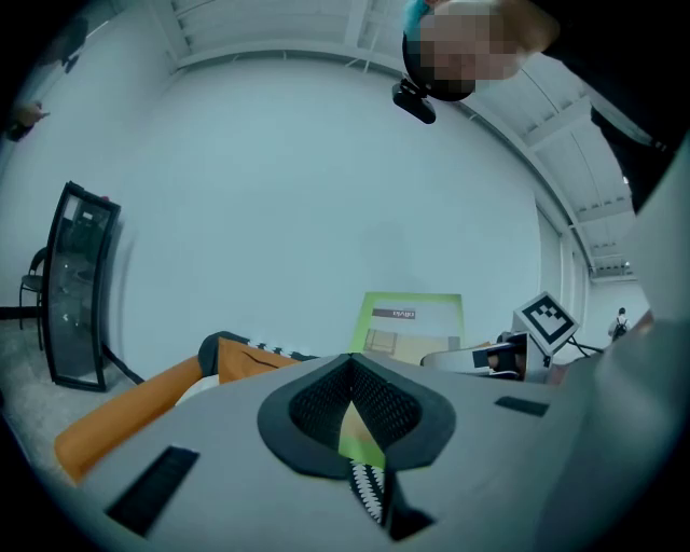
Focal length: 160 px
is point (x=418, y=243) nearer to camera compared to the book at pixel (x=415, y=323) Nope
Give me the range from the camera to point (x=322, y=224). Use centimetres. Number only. 67.1
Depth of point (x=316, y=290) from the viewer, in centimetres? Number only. 64.9
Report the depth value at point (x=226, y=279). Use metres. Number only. 0.592
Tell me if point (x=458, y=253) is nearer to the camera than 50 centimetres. Nope
